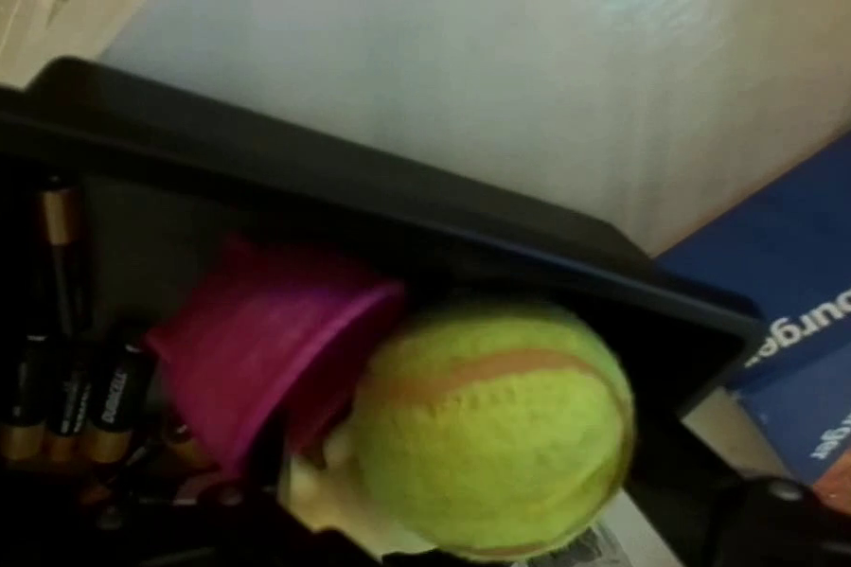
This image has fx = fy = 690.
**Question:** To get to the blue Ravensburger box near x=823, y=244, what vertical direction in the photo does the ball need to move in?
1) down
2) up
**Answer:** 2) up

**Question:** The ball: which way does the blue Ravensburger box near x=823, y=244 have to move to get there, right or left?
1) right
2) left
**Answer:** 2) left

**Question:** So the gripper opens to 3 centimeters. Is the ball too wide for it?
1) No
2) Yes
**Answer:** 2) Yes

